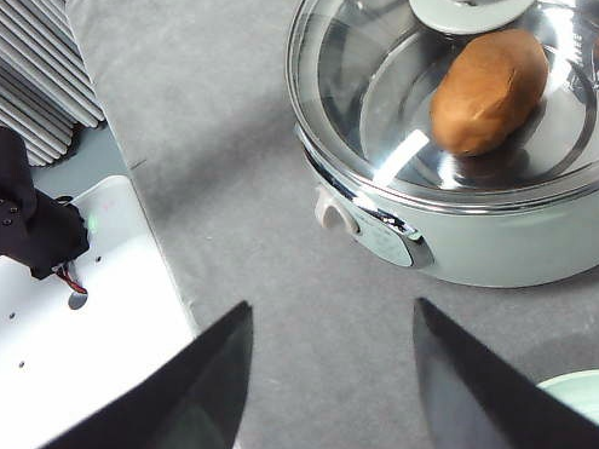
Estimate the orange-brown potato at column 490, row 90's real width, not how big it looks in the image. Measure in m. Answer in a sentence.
The real width of the orange-brown potato at column 490, row 90 is roughly 0.06 m.

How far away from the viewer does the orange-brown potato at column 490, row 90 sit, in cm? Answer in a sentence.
The estimated depth of the orange-brown potato at column 490, row 90 from the camera is 33 cm.

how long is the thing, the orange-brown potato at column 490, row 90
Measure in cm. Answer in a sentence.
The real-world length of the orange-brown potato at column 490, row 90 comes to approximately 9 cm.

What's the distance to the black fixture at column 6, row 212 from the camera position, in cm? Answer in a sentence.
The black fixture at column 6, row 212 is at a depth of 42 cm.

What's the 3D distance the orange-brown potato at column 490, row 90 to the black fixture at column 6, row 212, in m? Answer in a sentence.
distance from the orange-brown potato at column 490, row 90 to the black fixture at column 6, row 212 is roughly 0.36 m

